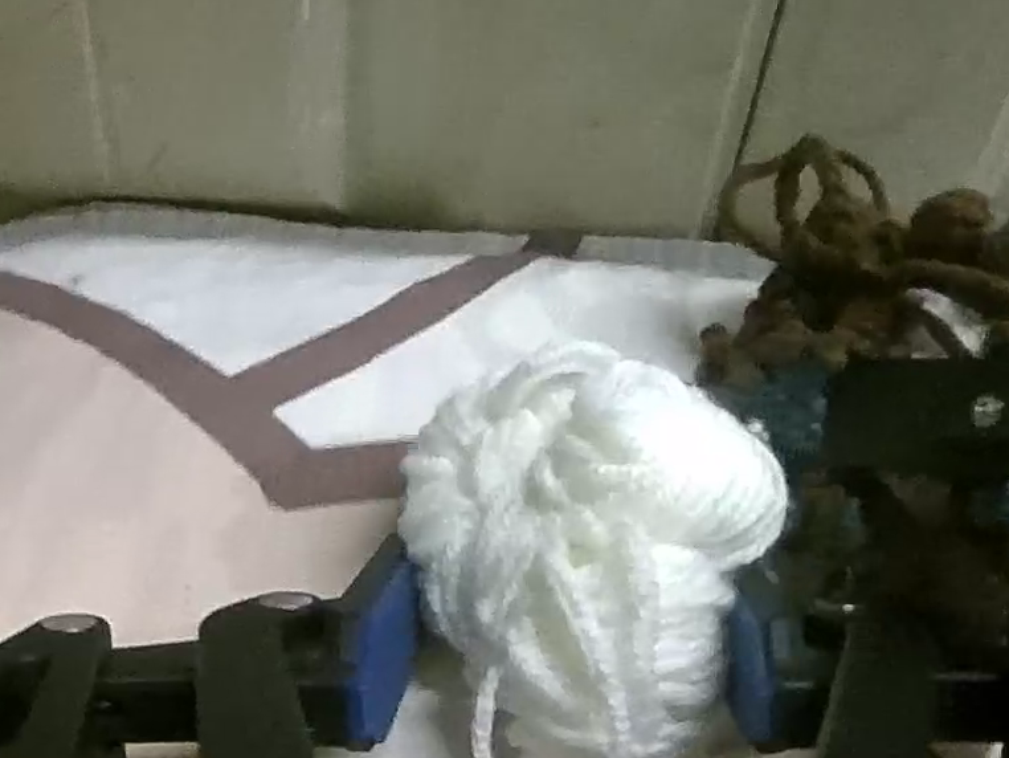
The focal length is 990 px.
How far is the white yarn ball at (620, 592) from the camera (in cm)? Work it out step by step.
Actual size: about 5.9 cm
Edges: (542, 355), (675, 756)
Apparent size = sqrt((675 - 542)^2 + (756 - 355)^2) = 422 px
Distance from the camera = focal length * actual size / apparent size = 990 * 5.9 / 422 = 13.8 cm
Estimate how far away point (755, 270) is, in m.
0.239
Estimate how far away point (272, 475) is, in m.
0.181
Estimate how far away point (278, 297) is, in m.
0.215
